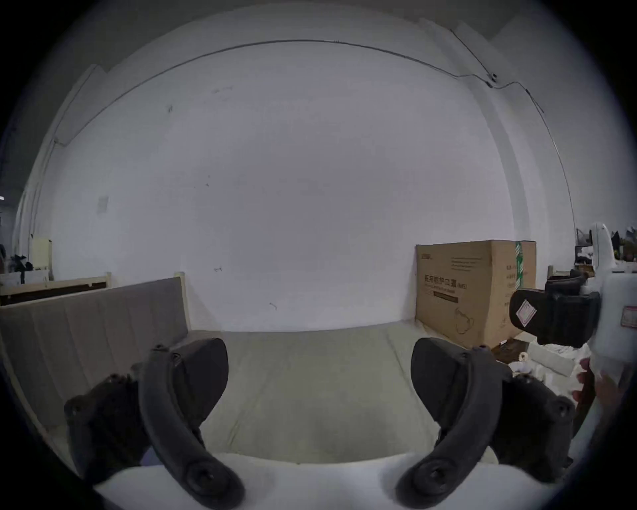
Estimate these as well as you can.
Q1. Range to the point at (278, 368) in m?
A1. About 0.661 metres.

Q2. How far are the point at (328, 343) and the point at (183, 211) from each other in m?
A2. About 1.199 metres.

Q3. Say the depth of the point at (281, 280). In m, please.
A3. About 1.070 metres.

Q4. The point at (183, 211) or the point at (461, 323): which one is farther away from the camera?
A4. The point at (183, 211).

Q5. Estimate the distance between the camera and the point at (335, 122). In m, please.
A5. About 1.093 metres.

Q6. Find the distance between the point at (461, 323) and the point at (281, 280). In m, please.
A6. About 0.992 metres.

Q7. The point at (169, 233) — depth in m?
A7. About 1.003 metres.

